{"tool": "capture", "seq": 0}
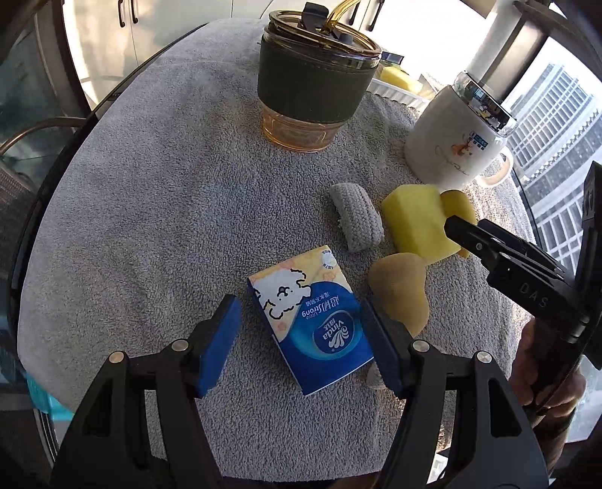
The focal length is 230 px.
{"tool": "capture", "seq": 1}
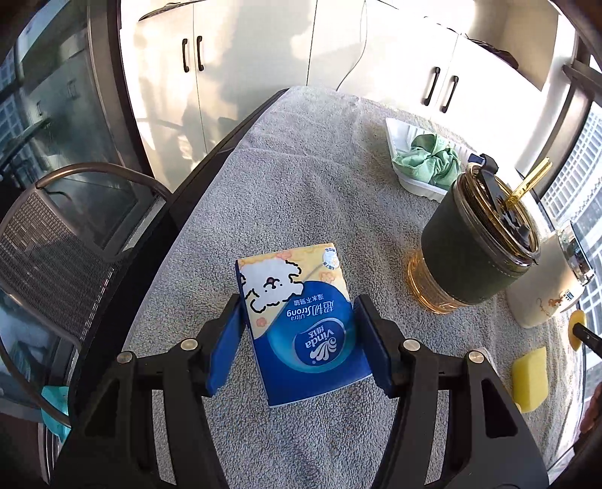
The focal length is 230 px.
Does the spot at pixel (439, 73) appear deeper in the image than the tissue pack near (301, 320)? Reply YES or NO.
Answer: YES.
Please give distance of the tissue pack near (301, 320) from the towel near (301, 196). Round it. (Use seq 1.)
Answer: Roughly 7 inches.
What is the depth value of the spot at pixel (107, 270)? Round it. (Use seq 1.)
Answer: Roughly 17 inches.
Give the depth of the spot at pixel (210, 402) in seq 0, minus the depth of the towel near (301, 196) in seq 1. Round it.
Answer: -6 inches.
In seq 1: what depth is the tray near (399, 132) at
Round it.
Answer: Roughly 14 inches.
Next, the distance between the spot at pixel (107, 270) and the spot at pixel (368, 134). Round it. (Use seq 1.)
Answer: Roughly 26 inches.
